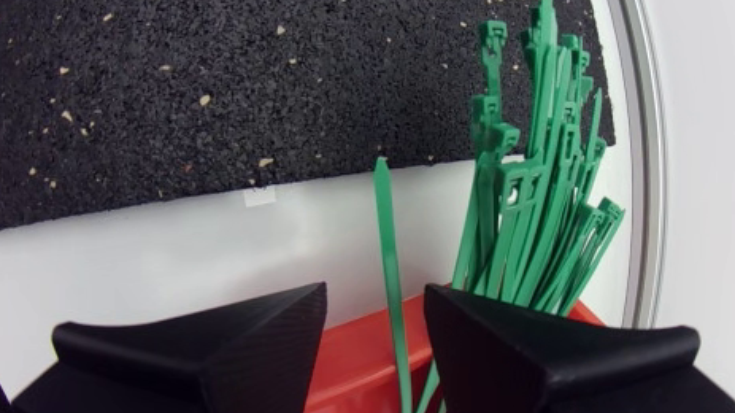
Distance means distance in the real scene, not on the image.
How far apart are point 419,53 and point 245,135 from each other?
0.101 meters

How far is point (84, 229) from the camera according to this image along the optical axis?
0.124m

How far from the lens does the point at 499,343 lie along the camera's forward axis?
7.2cm

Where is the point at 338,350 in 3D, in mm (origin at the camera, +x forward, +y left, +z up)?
(123, 11, -52)

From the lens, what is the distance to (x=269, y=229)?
6.46 inches

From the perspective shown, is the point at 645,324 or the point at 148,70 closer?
the point at 148,70

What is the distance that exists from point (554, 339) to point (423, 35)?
166 millimetres

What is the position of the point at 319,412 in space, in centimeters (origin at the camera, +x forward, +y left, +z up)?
(17.8, 2.7, -11.5)

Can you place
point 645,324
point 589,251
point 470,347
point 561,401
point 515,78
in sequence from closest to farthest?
point 561,401, point 470,347, point 589,251, point 515,78, point 645,324

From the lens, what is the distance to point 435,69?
0.604ft

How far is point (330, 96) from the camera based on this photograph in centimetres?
16.0

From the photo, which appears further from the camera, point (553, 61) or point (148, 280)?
point (148, 280)

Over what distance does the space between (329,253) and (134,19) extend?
0.145m

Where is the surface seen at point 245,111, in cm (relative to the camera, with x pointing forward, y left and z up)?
(14.4, 5.2, 4.0)

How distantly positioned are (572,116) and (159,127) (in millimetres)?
159

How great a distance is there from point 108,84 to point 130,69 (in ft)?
0.039

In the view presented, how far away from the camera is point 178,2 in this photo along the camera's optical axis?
124 mm

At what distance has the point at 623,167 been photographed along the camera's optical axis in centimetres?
31.9

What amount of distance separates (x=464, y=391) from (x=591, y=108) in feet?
0.887

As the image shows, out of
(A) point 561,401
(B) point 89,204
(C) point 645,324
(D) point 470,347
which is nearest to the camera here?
(A) point 561,401

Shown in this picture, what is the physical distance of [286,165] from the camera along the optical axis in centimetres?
15.4

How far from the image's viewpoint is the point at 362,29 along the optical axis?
0.164 metres

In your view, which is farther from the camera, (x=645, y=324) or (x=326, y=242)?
(x=645, y=324)
